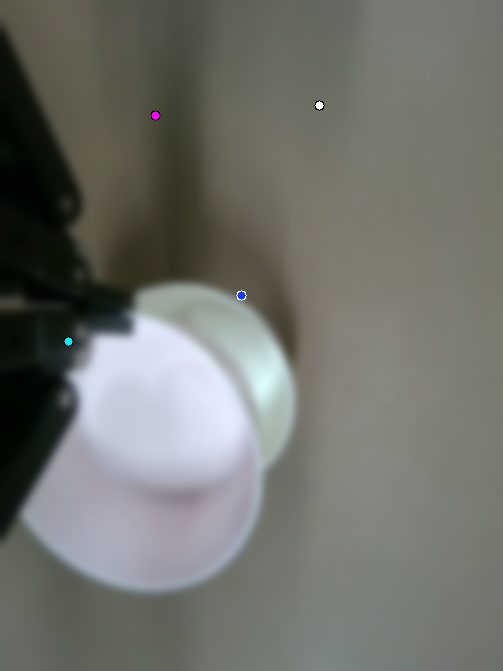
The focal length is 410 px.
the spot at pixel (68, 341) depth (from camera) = 12 cm
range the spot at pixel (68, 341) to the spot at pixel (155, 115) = 16 cm
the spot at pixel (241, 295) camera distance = 24 cm
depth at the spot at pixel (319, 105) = 20 cm
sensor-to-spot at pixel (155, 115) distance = 22 cm
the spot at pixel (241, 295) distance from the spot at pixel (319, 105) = 11 cm
